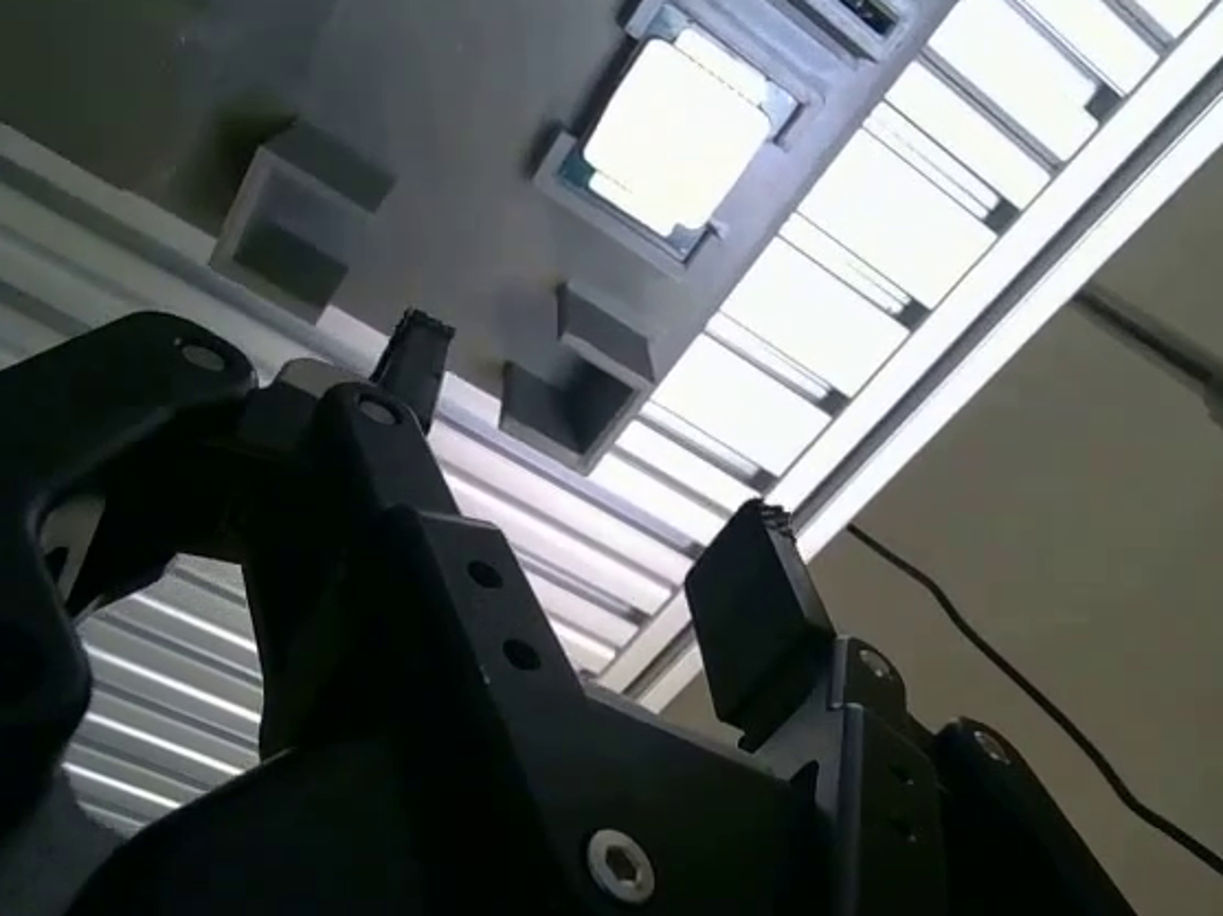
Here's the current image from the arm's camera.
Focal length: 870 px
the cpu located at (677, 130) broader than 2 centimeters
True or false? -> True.
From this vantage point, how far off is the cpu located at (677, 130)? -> 24.0 centimeters.
